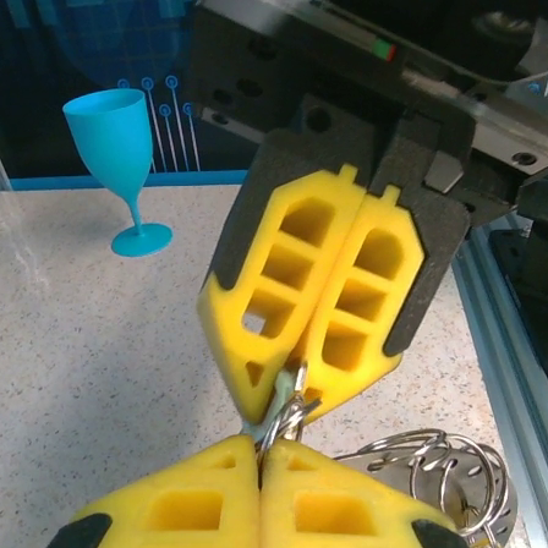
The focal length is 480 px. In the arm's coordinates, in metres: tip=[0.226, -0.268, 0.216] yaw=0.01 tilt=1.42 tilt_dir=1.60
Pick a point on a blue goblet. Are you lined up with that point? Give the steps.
Blue goblet: at (109, 119)
Spot straight below the gripper: below the image
Gap right in the image ≈ -0.149 m
Gap up in the image ≈ 0.402 m
Image right, in the arm's axes = (cos(yaw), sin(yaw)) = (cos(0.01), sin(0.01)) = (1.000, 0.010)
Image up, in the arm's axes = (-sin(yaw), cos(yaw)) = (-0.010, 1.000)
Move = gap right × image right + gap up × image up = -0.149 × (1.000, 0.010) + 0.402 × (-0.010, 1.000) = (-0.153, 0.401) m
New position = tip + move = (0.226, -0.268) + (-0.153, 0.401) = (0.073, 0.133) m
Length of the move = √((-0.153)² + 0.401²) = 0.429 m
Lined up (within 0.02 m)? 0.429 ≥ 0.02, so no
